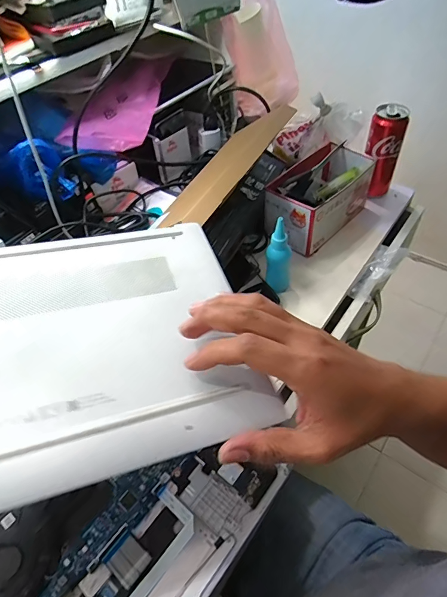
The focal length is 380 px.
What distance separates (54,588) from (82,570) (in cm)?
2.5

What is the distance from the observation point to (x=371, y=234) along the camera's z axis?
63.3 cm

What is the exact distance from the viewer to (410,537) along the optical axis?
97.6 centimetres

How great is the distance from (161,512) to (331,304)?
1.145 feet

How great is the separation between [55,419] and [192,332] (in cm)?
10.9

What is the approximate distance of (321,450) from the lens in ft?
0.848

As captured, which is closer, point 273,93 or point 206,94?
point 206,94

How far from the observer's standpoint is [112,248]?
14.84 inches

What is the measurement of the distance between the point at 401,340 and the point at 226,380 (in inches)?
54.84

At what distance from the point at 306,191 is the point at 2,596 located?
632 millimetres

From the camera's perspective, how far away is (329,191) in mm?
639

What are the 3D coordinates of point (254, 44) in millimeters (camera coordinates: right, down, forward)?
(68, -550, 831)

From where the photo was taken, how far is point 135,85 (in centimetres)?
66.1

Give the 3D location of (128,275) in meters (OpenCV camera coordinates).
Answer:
(-0.089, -0.021, 0.356)

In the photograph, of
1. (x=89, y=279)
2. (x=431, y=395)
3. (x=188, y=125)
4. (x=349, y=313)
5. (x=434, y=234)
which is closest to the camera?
(x=431, y=395)

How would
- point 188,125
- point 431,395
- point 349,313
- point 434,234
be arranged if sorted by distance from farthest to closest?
1. point 434,234
2. point 188,125
3. point 349,313
4. point 431,395

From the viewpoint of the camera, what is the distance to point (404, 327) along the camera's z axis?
1487 mm

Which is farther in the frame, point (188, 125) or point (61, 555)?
point (188, 125)

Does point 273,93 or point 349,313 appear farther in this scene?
point 273,93

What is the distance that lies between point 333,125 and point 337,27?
75.3 centimetres

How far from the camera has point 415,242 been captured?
5.010 ft

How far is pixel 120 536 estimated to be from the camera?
0.368 meters

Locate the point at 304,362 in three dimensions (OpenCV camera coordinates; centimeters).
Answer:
(5.4, 4.3, 25.4)
